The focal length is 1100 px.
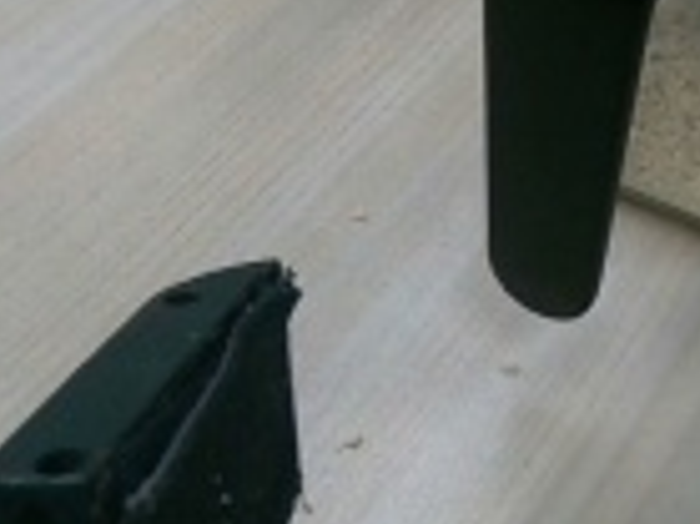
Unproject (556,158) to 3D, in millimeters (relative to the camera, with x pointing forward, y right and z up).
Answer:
(121, 23, 12)

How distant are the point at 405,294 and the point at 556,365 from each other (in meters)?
0.026

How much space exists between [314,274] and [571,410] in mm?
46

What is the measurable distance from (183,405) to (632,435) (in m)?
0.087

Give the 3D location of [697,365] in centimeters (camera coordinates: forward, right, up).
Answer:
(15.5, 5.1, -1.5)

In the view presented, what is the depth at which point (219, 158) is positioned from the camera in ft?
0.629

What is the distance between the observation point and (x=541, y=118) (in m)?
0.119

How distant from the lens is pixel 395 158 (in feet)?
0.612

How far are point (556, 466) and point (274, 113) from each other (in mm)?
82

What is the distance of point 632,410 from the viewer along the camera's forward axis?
0.499ft

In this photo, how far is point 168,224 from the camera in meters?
0.185

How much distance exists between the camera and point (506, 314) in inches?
6.49

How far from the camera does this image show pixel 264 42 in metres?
0.207

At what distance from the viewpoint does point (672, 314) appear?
16.0 cm

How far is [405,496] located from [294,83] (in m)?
0.082

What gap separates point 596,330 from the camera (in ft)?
0.527

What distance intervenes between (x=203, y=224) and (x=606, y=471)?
7.7cm

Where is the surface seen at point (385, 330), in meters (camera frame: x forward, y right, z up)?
(0.167, 0.006, -0.010)
